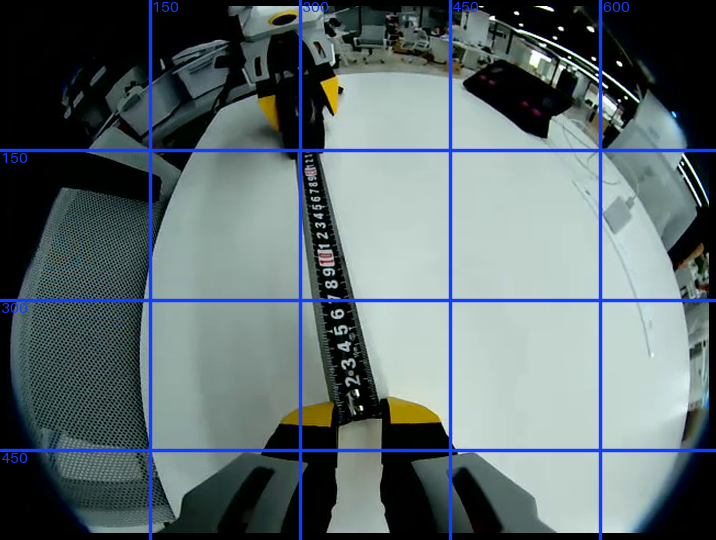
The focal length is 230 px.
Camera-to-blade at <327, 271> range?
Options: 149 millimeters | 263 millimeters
149 millimeters

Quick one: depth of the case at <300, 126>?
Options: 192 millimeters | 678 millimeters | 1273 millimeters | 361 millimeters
192 millimeters

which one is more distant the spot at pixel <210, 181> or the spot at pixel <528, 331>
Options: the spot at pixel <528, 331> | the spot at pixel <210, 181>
the spot at pixel <210, 181>

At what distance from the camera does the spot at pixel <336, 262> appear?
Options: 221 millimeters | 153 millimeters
153 millimeters

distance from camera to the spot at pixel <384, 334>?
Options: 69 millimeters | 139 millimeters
139 millimeters

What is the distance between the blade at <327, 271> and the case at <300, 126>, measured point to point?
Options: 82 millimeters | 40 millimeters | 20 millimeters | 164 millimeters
164 millimeters

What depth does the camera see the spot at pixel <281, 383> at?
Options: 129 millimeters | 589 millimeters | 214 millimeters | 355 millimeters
129 millimeters

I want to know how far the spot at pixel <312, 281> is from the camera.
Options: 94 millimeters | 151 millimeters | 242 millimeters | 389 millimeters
151 millimeters

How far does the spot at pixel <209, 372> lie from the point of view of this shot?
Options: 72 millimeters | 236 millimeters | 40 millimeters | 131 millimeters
131 millimeters

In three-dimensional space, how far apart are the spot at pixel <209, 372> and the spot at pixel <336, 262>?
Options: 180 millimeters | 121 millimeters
121 millimeters

